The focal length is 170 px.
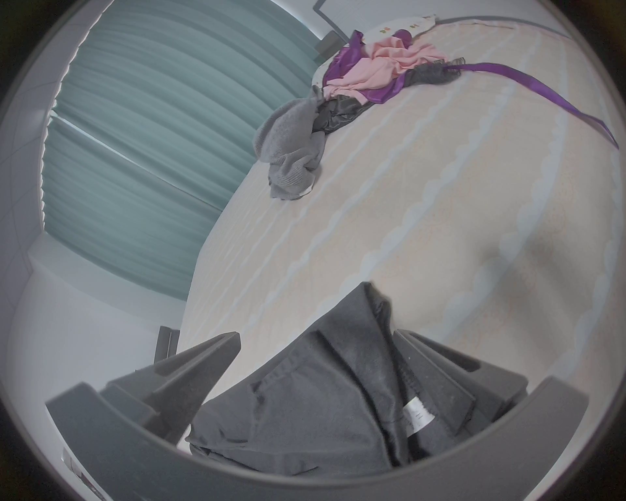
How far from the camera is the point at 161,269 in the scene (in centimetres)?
162.4

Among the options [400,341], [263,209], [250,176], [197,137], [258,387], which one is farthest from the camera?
[197,137]

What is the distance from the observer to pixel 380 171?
17.8cm

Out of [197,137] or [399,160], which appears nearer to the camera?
[399,160]

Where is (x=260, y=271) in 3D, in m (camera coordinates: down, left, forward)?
(0.036, 0.091, 0.286)

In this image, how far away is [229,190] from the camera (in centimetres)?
138.4

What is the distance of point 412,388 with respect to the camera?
79 millimetres

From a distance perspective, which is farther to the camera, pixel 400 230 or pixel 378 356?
pixel 400 230

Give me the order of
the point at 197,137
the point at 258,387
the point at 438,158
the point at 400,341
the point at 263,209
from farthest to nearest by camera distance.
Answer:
the point at 197,137, the point at 263,209, the point at 258,387, the point at 438,158, the point at 400,341

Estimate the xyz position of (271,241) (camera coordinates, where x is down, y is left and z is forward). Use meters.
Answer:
(-0.016, 0.075, 0.300)

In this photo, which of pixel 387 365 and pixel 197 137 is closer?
pixel 387 365

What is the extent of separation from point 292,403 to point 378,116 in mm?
405

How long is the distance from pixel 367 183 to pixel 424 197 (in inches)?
2.96

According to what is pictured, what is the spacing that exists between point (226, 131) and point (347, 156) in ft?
4.443

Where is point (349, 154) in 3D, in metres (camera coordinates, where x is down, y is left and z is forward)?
(-0.150, -0.058, 0.240)

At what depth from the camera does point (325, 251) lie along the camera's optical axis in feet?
0.627

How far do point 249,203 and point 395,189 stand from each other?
1.751 ft

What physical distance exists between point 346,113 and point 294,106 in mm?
108

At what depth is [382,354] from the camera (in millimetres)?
98

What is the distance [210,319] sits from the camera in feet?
1.330

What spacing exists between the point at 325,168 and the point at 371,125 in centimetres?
10.9

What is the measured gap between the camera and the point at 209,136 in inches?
40.98

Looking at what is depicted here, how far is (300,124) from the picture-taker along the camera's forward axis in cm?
28.1
